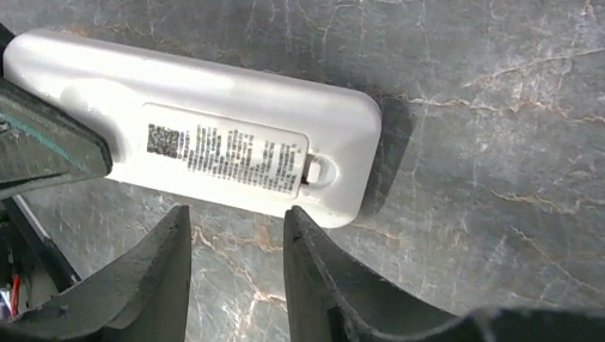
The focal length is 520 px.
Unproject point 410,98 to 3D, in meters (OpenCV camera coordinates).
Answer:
(0.035, -0.024, 0.175)

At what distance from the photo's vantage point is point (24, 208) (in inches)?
16.20

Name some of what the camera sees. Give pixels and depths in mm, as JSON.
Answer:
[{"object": "remote control", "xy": [217, 138], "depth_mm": 165}]

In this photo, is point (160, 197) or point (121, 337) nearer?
point (121, 337)

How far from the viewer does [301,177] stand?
0.563ft

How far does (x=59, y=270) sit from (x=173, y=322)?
312mm

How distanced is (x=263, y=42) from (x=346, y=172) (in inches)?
2.94

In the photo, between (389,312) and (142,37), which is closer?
(389,312)

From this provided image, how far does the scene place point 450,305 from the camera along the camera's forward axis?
6.88 inches

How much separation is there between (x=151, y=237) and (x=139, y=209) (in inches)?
7.42

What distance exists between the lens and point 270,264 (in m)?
0.23

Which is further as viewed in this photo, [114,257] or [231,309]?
[114,257]

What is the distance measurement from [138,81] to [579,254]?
13.8 cm

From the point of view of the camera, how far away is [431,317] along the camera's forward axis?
0.07 m

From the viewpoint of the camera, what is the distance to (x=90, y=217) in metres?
0.34

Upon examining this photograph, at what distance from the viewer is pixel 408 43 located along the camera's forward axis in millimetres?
173

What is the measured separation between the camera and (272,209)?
0.18 metres

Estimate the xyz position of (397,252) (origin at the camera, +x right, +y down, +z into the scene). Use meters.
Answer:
(0.032, 0.028, 0.185)
